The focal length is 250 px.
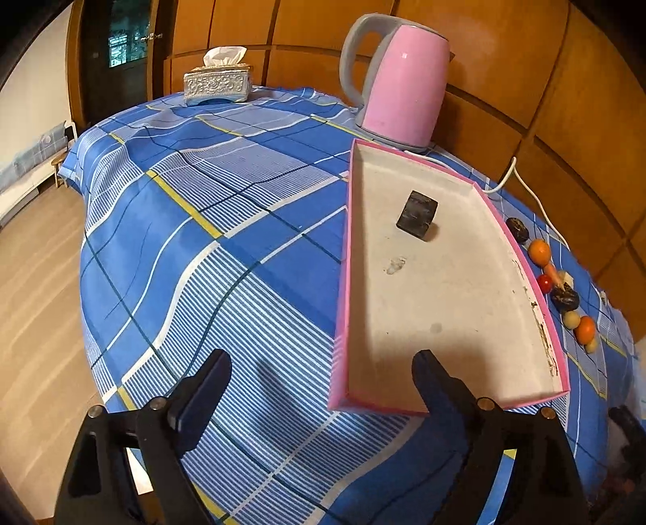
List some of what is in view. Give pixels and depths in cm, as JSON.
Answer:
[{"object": "pink kettle", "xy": [400, 81], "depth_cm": 28.0}, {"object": "tissue box", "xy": [217, 83], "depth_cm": 41.3}, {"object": "pink-rimmed white tray", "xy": [345, 283], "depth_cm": 12.7}]

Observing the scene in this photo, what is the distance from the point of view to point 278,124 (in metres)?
0.357

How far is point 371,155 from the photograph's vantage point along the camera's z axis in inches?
11.30

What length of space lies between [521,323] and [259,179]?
29.1 centimetres

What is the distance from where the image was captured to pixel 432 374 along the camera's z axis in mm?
88

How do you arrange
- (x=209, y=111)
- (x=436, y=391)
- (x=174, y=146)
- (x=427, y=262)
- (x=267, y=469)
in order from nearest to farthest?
1. (x=436, y=391)
2. (x=267, y=469)
3. (x=427, y=262)
4. (x=174, y=146)
5. (x=209, y=111)

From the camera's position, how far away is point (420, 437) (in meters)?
0.114

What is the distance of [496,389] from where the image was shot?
0.428 ft

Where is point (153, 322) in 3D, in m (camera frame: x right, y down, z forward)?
(-0.137, 0.033, 0.167)

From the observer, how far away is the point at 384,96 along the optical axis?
1.016 feet

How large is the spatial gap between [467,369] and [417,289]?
69 mm

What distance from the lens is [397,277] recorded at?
0.176m

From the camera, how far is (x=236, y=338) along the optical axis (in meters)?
0.145

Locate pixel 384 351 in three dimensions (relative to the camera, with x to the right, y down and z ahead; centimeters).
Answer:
(3.7, 4.0, 13.7)

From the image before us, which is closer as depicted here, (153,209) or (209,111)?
(153,209)

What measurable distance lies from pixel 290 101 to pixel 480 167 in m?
0.481

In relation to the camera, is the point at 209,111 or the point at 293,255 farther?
the point at 209,111

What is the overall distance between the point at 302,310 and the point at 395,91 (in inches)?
14.80
